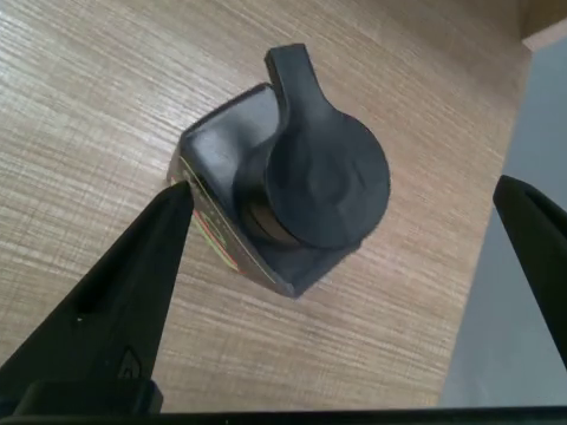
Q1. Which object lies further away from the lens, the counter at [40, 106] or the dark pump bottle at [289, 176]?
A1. The counter.

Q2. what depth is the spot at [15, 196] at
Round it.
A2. About 19 centimeters.

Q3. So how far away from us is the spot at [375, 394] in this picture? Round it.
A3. About 26 centimeters.

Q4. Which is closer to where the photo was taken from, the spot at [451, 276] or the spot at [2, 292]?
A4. The spot at [2, 292].

